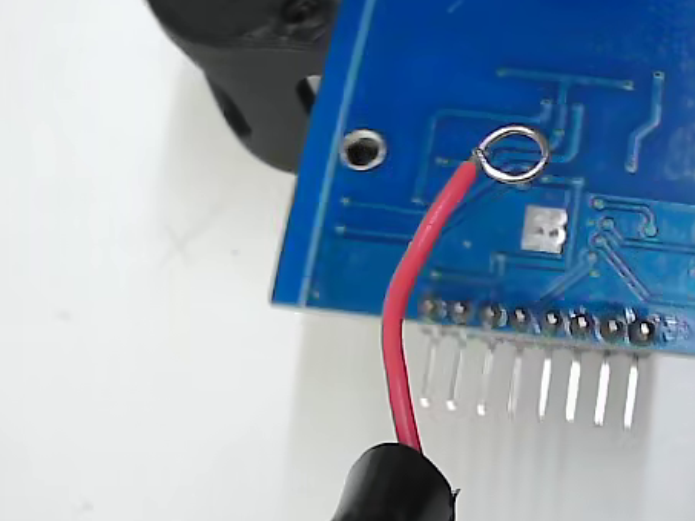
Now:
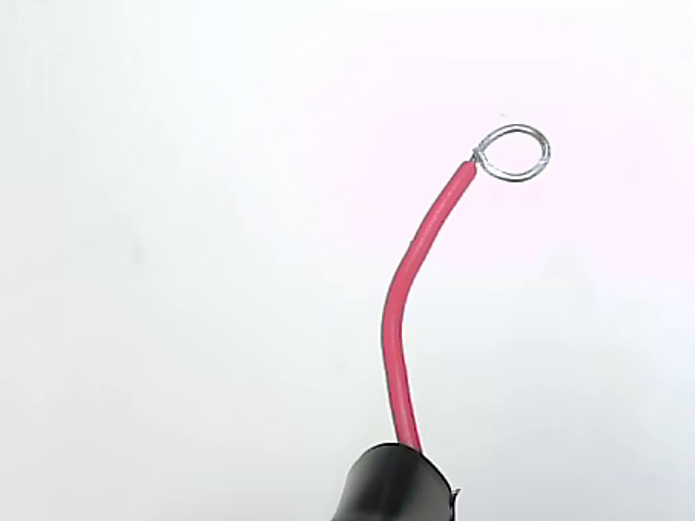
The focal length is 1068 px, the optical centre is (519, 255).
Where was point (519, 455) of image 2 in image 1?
out of view
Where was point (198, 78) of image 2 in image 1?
out of view
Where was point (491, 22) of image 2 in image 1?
[83, 403]
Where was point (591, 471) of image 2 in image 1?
out of view
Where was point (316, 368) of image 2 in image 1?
out of view
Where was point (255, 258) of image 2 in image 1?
out of view
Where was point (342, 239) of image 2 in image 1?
out of view
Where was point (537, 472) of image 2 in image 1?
out of view
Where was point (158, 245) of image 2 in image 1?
out of view
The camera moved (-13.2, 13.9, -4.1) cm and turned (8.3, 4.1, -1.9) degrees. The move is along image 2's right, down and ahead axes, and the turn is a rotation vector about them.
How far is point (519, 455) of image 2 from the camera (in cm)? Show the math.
In image 1: out of view, so can't triangulate
Depth by eye ~ 23.7 cm
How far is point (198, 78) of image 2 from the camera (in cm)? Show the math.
In image 1: out of view, so can't triangulate
Depth by eye ~ 28.2 cm
